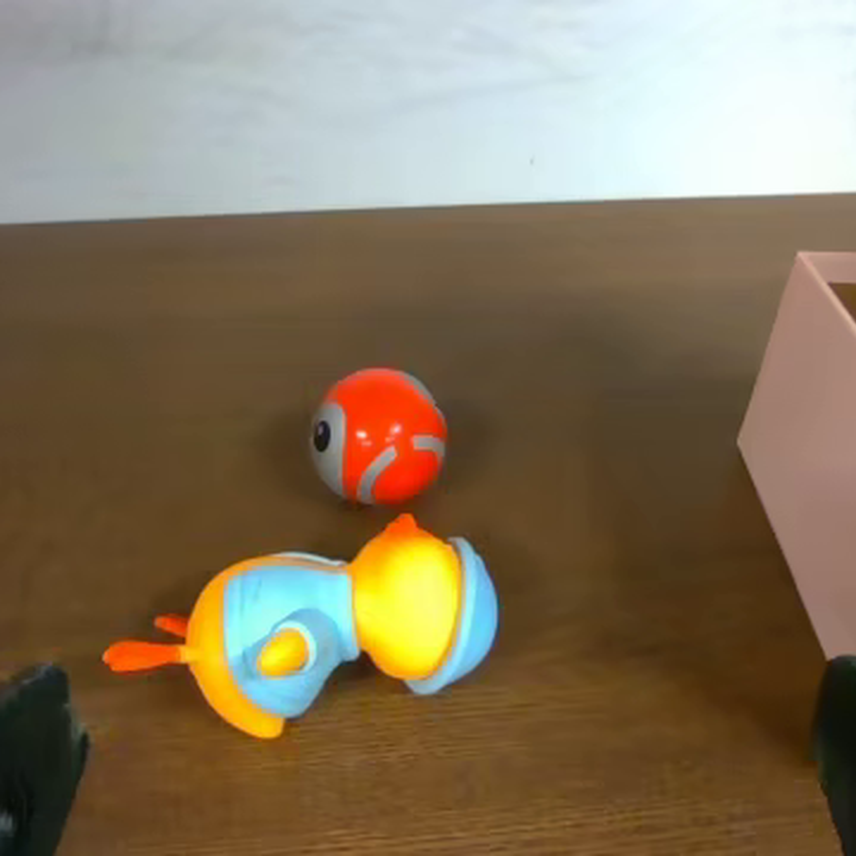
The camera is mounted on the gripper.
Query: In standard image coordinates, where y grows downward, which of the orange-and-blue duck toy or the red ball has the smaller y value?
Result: The red ball.
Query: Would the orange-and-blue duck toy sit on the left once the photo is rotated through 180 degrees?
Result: No.
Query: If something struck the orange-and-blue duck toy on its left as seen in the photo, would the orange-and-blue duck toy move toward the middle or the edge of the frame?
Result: The middle.
